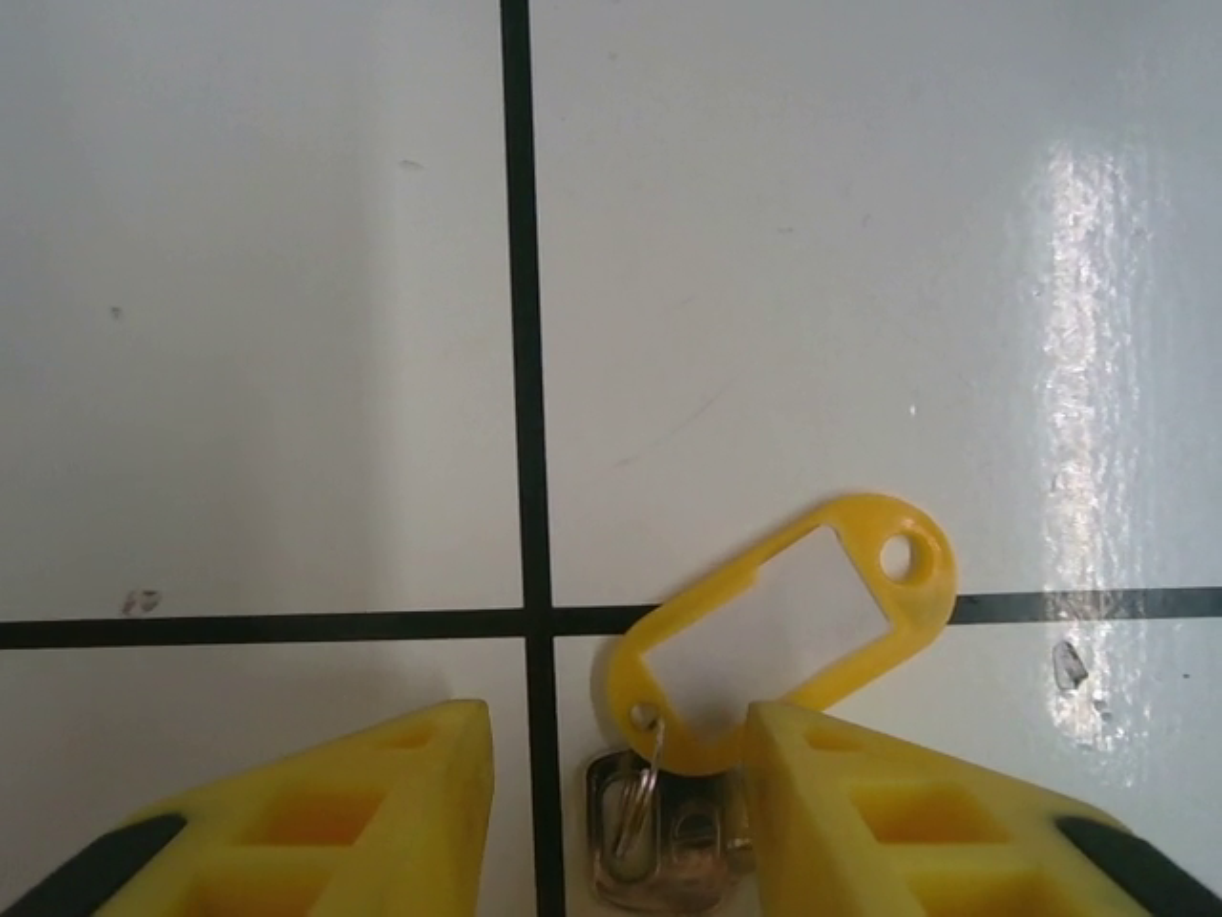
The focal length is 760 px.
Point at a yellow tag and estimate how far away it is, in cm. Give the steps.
Location: (860, 526)
Endpoints: (622, 731), (941, 533)
Apparent span = √((941 − 622)² + (731 − 533)²) = 375 px
True span ≈ 4.9 cm
Depth = focal length × true span / apparent span = 760 × 4.9 / 375 = 9.9 cm
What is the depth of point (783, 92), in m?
0.10
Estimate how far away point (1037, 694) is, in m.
0.10
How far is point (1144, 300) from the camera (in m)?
0.10
